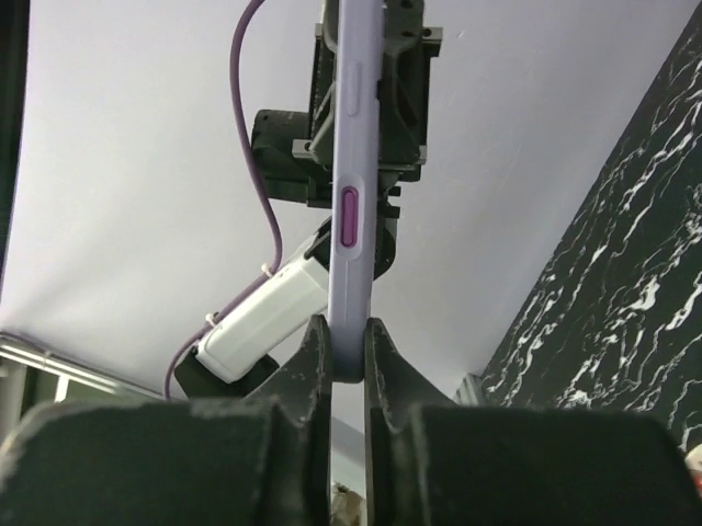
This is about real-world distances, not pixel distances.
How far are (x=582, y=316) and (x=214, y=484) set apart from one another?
61.7 cm

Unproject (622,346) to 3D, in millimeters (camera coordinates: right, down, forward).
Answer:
(297, 88, 473)

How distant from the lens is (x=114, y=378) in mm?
903

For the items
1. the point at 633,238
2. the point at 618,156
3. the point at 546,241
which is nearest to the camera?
the point at 633,238

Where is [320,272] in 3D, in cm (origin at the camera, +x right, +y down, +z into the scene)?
(-3.0, 0.4, 37.4)

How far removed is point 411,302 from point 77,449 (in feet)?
2.56

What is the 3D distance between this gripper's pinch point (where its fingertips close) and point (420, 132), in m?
0.14

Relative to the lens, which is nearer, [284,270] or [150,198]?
[284,270]

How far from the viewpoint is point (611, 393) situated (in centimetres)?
46.3

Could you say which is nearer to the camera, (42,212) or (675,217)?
(675,217)

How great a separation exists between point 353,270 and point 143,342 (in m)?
0.87

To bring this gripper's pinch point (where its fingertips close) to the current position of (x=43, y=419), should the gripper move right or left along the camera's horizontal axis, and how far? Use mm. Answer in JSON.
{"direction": "left", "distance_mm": 22}

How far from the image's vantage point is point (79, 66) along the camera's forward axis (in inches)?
27.24

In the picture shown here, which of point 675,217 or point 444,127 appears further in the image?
point 444,127

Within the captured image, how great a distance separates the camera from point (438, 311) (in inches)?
31.50

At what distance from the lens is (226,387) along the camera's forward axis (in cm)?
44.4

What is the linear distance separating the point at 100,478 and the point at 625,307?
1.865 ft

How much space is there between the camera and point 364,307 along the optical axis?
13.0 centimetres

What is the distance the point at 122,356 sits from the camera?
0.89 metres

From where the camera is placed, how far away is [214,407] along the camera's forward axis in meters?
0.03

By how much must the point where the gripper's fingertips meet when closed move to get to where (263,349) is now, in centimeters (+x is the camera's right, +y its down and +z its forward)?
(-8.9, 6.2, 27.7)

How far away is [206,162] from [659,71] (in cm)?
70.2

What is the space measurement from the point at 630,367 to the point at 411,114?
390 mm

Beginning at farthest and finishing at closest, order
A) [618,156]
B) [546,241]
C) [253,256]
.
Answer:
[253,256] > [546,241] > [618,156]

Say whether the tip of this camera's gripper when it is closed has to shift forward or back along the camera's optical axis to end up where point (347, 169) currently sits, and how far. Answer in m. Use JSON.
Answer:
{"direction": "back", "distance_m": 0.024}

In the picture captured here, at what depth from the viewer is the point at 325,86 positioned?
0.821ft

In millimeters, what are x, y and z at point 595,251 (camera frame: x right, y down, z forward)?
(331, -22, 588)
